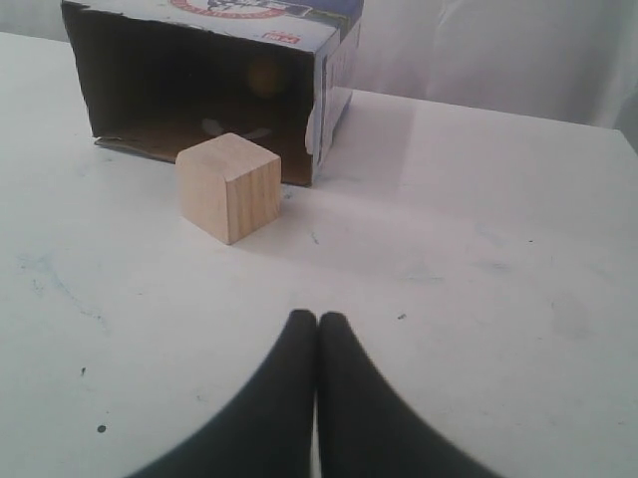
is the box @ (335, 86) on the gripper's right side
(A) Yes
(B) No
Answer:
A
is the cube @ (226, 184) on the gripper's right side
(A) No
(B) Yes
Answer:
A
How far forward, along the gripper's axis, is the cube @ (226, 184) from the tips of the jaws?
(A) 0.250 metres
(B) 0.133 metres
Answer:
A
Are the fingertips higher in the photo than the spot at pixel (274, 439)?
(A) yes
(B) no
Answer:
A
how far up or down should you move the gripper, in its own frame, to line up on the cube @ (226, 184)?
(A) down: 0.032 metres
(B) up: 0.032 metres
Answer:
A
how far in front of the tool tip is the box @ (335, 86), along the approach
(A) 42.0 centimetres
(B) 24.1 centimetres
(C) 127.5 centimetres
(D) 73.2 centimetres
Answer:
A
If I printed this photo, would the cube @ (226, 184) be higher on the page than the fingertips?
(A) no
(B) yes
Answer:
B
